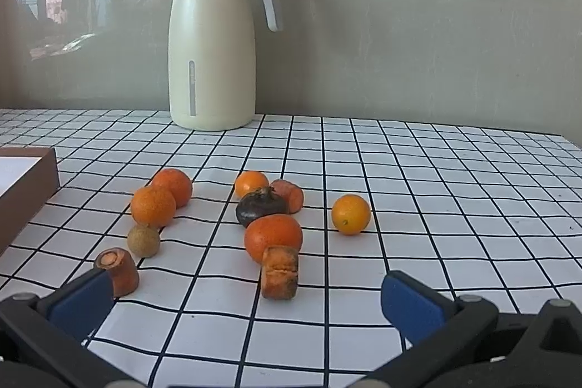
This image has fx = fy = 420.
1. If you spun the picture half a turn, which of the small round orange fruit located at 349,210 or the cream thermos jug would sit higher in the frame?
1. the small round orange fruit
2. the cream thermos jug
1
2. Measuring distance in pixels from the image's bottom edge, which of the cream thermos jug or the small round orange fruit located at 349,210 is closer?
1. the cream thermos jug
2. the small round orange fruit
2
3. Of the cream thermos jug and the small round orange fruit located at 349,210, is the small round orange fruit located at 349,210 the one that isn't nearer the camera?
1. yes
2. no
2
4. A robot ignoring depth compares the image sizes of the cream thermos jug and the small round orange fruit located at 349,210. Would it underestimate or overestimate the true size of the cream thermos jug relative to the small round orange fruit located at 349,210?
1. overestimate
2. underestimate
2
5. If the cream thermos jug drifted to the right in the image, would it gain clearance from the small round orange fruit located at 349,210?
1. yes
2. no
2
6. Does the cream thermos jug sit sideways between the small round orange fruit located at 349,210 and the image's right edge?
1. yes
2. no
2
